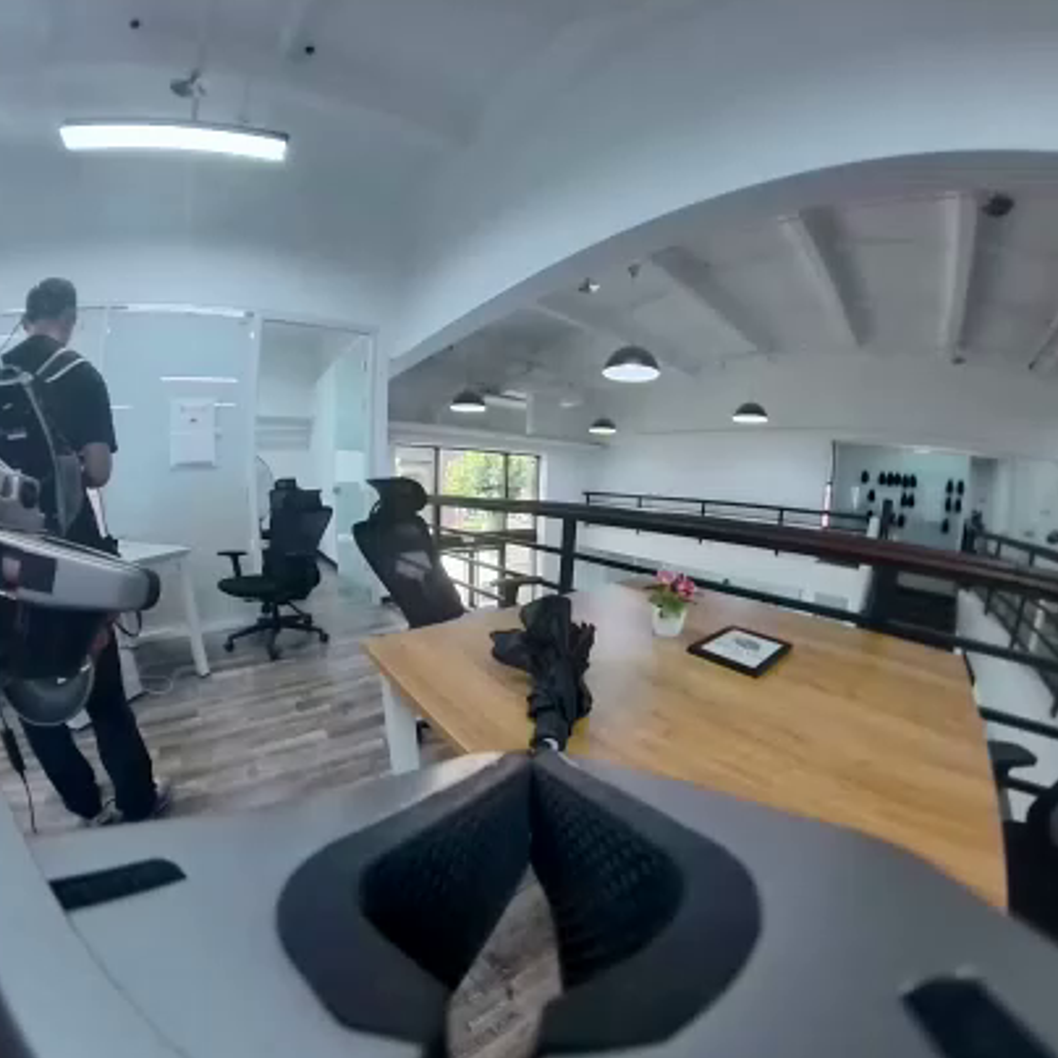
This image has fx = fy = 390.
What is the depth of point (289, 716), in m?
1.641
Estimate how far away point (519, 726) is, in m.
0.512
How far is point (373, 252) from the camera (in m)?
2.670
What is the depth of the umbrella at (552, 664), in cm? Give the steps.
Actual size: about 18.5 cm
Edge pixels: (527, 606), (578, 721)
Size in the image = sqrt((578 - 527)^2 + (721 - 606)^2) = 126 px
Depth = focal length * actual size / size in the image = 390 * 18.5 / 126 = 57.3 cm
